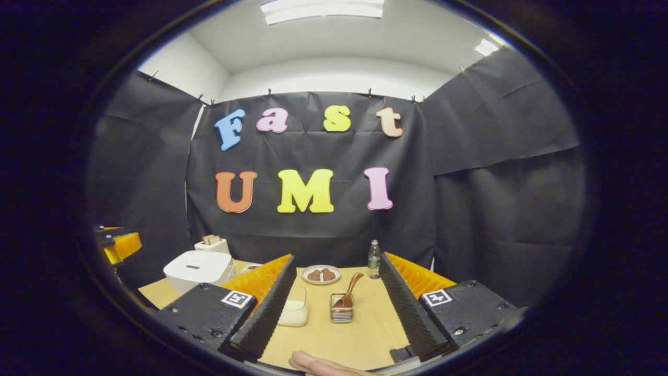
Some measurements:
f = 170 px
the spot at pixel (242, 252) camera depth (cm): 89
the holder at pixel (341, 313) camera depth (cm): 36
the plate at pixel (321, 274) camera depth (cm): 72
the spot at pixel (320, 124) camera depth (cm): 105
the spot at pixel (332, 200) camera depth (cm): 102
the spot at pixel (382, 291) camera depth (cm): 55
